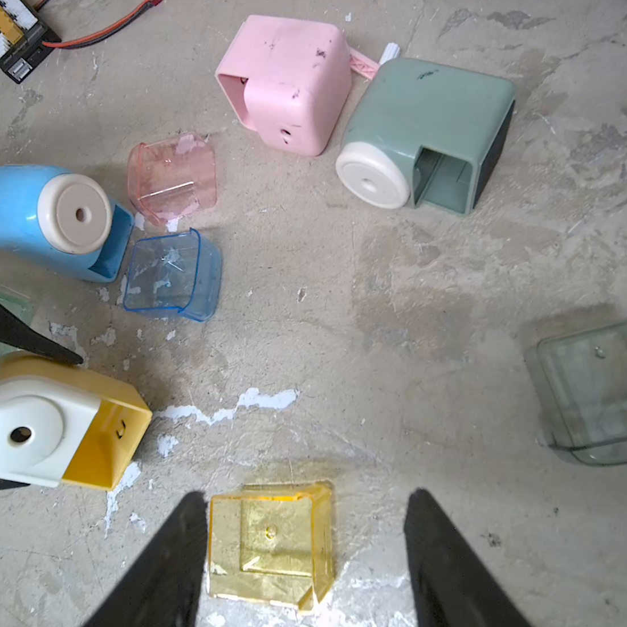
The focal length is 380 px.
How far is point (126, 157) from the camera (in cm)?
34.4
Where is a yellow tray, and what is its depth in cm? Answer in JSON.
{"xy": [271, 544], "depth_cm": 21.9}
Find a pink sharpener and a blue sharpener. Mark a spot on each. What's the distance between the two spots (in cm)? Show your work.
Pink sharpener: at (284, 83), depth ≈ 24.2 cm
Blue sharpener: at (24, 219), depth ≈ 23.8 cm
Offset in the image plane ≈ 18.0 cm
Depth offset = 24.2 − 23.8 = 0.4 cm
Distance = √(offset in the image plane² + depth offset²) = √(18.0² + 0.4²) = 18.0 cm
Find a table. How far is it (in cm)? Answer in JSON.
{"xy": [410, 308], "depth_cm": 23.5}
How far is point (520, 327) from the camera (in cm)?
21.5
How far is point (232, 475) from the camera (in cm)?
23.7
